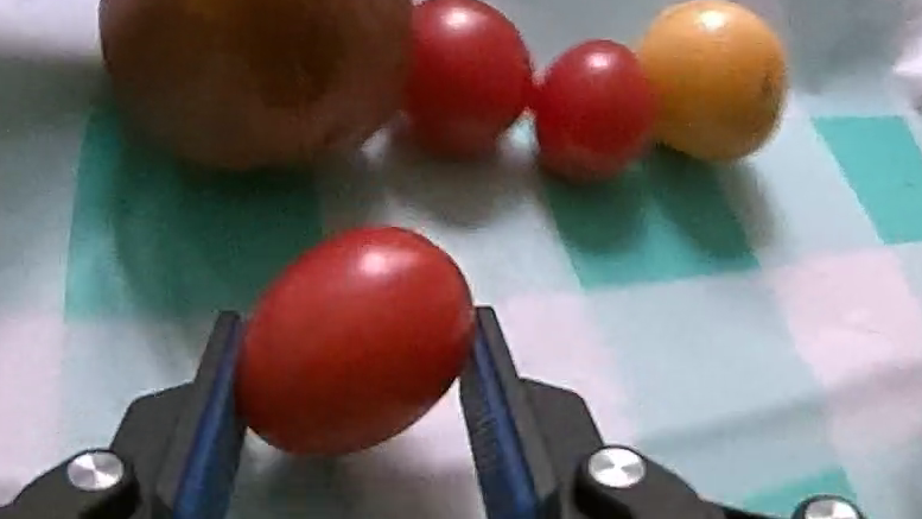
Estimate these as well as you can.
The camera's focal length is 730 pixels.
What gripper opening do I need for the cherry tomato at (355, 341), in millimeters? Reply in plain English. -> The span of the cherry tomato at (355, 341) from edge to edge is 39 mm.
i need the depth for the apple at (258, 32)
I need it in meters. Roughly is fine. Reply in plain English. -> The distance between the lens and the apple at (258, 32) is 0.13 m.
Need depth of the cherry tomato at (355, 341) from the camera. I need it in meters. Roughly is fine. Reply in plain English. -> In this image, the depth of the cherry tomato at (355, 341) is roughly 0.10 m.
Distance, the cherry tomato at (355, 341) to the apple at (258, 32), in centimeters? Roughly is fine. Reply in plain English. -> The straight-line distance between the cherry tomato at (355, 341) and the apple at (258, 32) is 6 cm.
